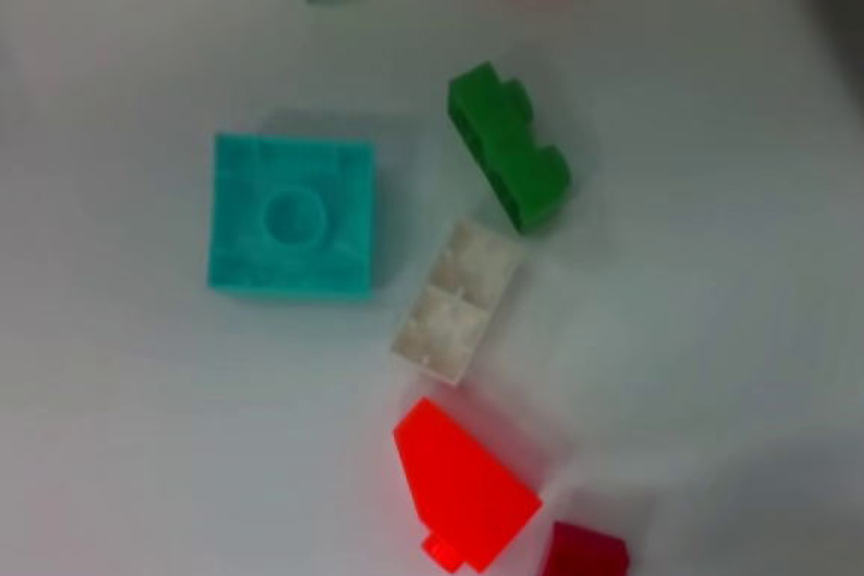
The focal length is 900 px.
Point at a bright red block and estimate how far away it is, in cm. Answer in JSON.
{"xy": [472, 506], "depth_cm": 17.7}
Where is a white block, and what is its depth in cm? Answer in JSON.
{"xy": [449, 317], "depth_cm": 18.2}
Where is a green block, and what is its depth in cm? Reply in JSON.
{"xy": [493, 111], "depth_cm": 18.4}
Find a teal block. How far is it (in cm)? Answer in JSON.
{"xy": [293, 208], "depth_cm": 18.4}
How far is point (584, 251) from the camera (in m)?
0.194
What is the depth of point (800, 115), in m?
0.199
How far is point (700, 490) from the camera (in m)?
0.190
